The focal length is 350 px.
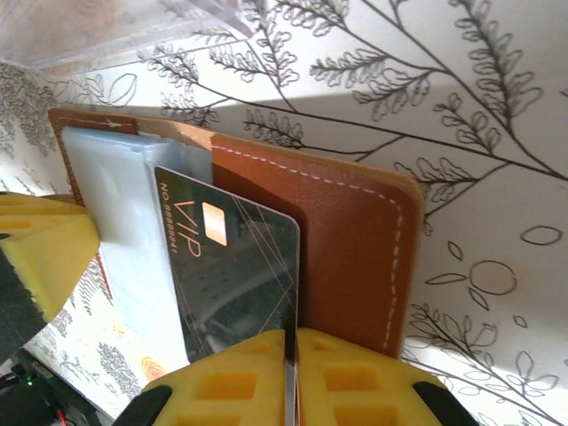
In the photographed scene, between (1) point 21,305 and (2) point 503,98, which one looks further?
(1) point 21,305

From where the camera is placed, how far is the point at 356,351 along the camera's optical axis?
0.248 feet

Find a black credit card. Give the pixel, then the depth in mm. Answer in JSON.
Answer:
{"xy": [226, 275], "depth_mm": 98}

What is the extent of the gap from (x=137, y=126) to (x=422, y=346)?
0.112 m

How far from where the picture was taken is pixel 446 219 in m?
0.076

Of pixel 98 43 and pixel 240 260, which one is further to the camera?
pixel 98 43

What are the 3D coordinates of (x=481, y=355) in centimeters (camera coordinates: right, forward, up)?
(4.8, 8.5, -3.5)

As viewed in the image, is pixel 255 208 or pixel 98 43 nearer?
pixel 255 208

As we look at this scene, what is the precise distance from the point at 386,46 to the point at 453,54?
0.013 metres

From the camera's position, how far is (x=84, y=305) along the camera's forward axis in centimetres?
23.3

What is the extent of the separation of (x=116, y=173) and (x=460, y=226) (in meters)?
0.105

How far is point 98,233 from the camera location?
0.482ft

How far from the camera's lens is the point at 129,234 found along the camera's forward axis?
0.421ft

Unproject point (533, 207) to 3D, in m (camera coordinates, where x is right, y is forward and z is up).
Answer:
(0.048, 0.066, 0.001)

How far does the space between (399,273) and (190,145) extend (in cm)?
6.9

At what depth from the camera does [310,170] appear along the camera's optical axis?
74mm

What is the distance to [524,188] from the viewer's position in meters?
0.066

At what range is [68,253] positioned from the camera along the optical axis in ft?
0.428
